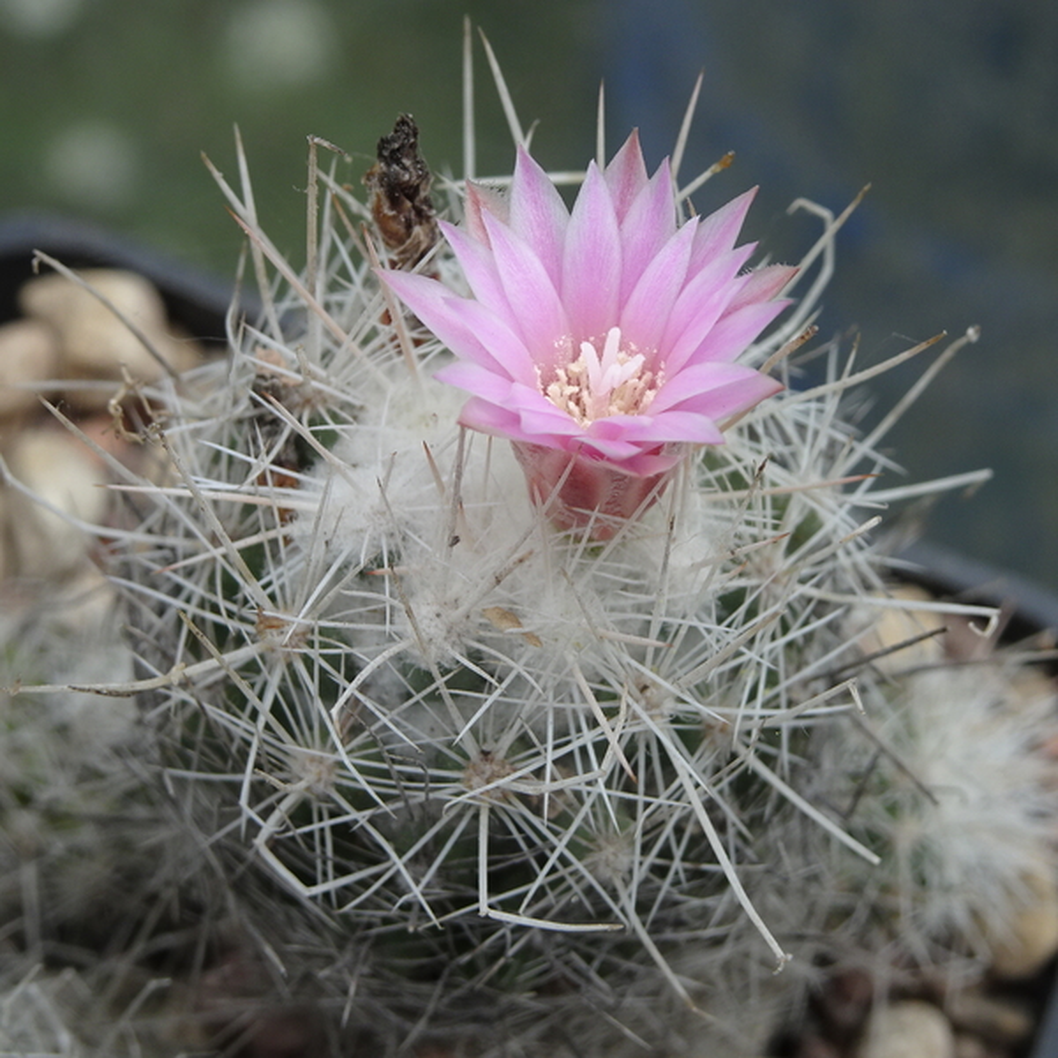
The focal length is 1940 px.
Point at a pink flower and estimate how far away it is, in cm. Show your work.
Location: (598, 330)
Endpoints: (524, 150), (655, 496)
Apparent size = √((655 - 524)² + (496 - 150)²) = 370 px
True size ≈ 2.5 cm
Depth = focal length × true size / apparent size = 1940 × 2.5 / 370 = 13.1 cm
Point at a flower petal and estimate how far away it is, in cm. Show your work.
Location: (591, 261)
Endpoints: (588, 339), (595, 164)
Apparent size = √((595 - 588)² + (339 - 164)²) = 175 px
True size ≈ 1.2 cm
Depth = focal length × true size / apparent size = 1940 × 1.2 / 175 = 13.3 cm
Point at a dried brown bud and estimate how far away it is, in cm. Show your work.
Location: (402, 196)
Endpoints: (397, 119), (409, 267)
Apparent size = √((409 - 397)² + (267 - 119)²) = 148 px
True size ≈ 1.1 cm
Depth = focal length × true size / apparent size = 1940 × 1.1 / 148 = 14.4 cm
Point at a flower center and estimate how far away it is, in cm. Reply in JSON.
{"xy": [603, 383], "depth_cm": 12.7}
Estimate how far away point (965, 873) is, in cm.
19.0
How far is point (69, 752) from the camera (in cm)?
18.8
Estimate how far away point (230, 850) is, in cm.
15.3
